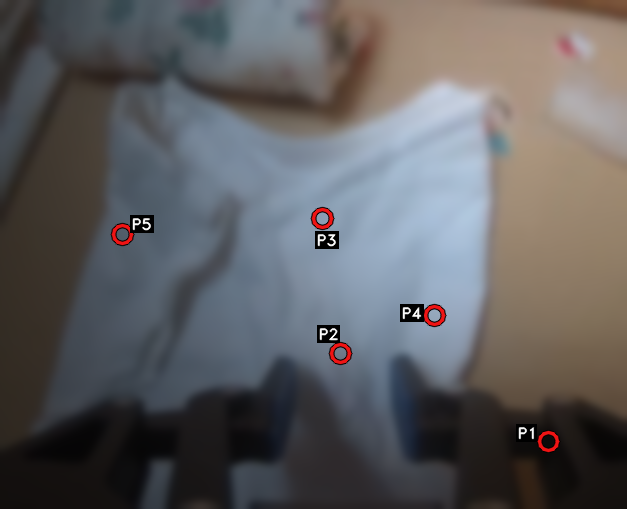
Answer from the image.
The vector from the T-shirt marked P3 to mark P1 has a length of five inches.
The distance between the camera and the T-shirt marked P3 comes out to eight inches.
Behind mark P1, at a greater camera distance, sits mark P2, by four inches.
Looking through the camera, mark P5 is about eight inches away.
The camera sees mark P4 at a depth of seven inches.
